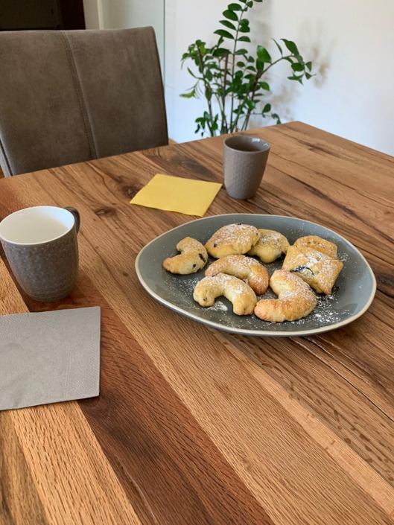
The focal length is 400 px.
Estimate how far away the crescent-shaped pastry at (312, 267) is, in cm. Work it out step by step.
Opposite edges: (284, 257), (336, 279)
True span ≈ 8.6 cm
Span in the image = √((336 - 284)² + (279 - 257)²) = 56 px
Distance from the camera = focal length × true span / span in the image = 400 × 8.6 / 56 = 61.4 cm
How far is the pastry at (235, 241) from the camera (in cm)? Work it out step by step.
Opposite edges: (204, 244), (260, 235)
True span ≈ 9.3 cm
Span in the image = √((260 - 204)² + (244 - 235)²) = 57 px
Distance from the camera = focal length × true span / span in the image = 400 × 9.3 / 57 = 65.3 cm
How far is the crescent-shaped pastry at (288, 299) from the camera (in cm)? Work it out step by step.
Opposite edges: (292, 272), (266, 321)
True span ≈ 7.6 cm
Span in the image = √((292 - 266)² + (321 - 272)²) = 55 px
Distance from the camera = focal length × true span / span in the image = 400 × 7.6 / 55 = 55.3 cm
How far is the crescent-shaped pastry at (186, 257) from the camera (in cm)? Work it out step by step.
Opposite edges: (199, 241), (173, 274)
True span ≈ 6.6 cm
Span in the image = √((199 - 173)² + (274 - 241)²) = 42 px
Distance from the camera = focal length × true span / span in the image = 400 × 6.6 / 42 = 62.9 cm
